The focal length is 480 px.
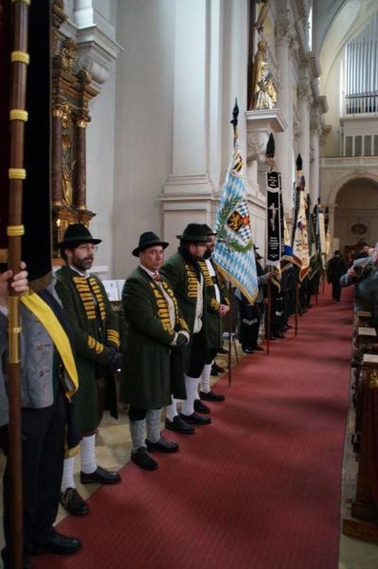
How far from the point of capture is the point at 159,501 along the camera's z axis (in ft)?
9.46

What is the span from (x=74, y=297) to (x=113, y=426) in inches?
69.2

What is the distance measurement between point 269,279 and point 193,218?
58.4 inches

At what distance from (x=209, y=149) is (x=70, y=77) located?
8.84 ft

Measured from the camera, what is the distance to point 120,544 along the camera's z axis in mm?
2443

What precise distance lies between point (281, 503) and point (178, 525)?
0.68m

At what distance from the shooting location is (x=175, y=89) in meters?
7.44

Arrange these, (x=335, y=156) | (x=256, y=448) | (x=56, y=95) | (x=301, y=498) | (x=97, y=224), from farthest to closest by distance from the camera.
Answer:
1. (x=335, y=156)
2. (x=97, y=224)
3. (x=56, y=95)
4. (x=256, y=448)
5. (x=301, y=498)

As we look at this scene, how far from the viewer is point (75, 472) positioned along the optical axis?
10.7 feet

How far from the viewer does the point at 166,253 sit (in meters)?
7.60

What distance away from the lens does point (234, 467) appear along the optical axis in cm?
338

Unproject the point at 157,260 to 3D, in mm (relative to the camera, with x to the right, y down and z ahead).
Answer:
(-224, -171, 3408)

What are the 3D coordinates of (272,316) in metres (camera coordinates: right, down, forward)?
(1.43, 0.56, 8.31)

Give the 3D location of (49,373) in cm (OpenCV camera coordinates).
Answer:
(-59, 37, 203)

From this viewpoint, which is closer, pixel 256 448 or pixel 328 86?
pixel 256 448

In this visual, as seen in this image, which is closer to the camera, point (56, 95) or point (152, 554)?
point (152, 554)

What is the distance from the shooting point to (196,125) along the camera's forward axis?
736 cm

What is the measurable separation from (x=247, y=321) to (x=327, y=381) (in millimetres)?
1659

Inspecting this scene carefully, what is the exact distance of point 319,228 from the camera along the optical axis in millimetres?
13273

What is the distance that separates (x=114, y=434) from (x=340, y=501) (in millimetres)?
1836

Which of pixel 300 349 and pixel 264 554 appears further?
pixel 300 349

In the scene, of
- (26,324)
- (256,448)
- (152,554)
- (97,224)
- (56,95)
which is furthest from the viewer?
(97,224)

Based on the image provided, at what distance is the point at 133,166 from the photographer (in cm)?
756
